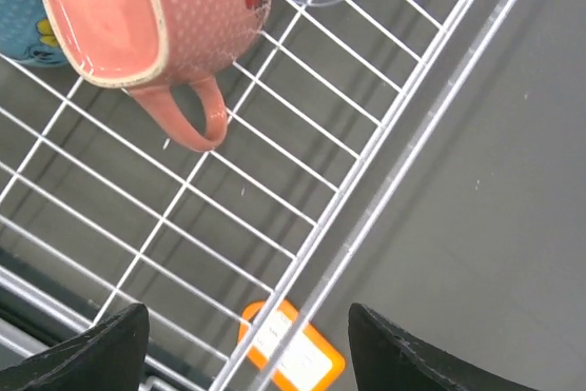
Suppose the salmon-pink mug at (139, 46) got nudged directly away from the blue mug at (13, 26). Would it move to the left or right in the image?
a) left
b) right
b
Swinging the camera left or right would put the salmon-pink mug at (139, 46) closer to the centre of view. Which is it?
a) left
b) right
a
Would the test x > width / 2 evaluate to true for the blue mug at (13, 26)?
a) no
b) yes
a
